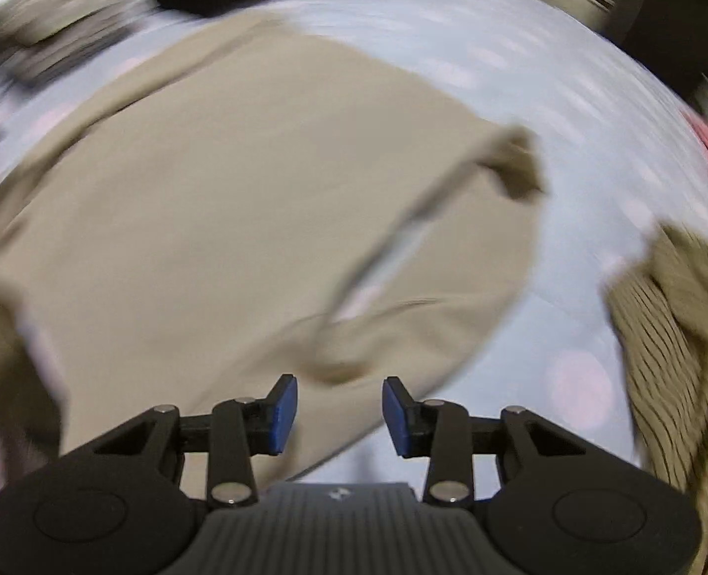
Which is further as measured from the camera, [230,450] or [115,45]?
[115,45]

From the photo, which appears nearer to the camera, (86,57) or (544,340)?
(544,340)

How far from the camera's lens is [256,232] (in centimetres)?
30.6

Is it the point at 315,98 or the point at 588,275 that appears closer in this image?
the point at 588,275

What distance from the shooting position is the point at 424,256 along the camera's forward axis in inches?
12.55

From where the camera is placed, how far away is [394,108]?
1.375 ft

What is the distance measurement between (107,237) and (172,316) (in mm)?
110

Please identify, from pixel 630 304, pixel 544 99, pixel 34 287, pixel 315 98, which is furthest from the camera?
pixel 544 99

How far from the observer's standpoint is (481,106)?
463 mm

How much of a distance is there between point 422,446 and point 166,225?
0.292 meters

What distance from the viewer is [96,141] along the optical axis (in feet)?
1.103

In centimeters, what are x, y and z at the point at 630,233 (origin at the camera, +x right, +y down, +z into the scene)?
(36.7, -7.5, 39.3)

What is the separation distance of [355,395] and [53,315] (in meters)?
0.261

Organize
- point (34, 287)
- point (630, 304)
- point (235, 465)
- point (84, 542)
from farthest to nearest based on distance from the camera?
point (630, 304), point (34, 287), point (235, 465), point (84, 542)

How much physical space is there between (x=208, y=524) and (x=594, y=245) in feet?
1.468

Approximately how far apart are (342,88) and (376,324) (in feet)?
1.046

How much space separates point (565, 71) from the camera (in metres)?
0.630

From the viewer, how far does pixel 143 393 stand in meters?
0.230

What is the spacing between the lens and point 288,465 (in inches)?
7.78

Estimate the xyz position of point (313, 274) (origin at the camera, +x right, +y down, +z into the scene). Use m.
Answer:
(-0.032, -0.010, 0.294)

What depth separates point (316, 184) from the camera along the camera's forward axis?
0.340 m

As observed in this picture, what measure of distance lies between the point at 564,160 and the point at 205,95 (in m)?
0.479

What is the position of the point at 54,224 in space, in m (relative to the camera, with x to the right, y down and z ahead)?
(-0.295, -0.066, 0.279)
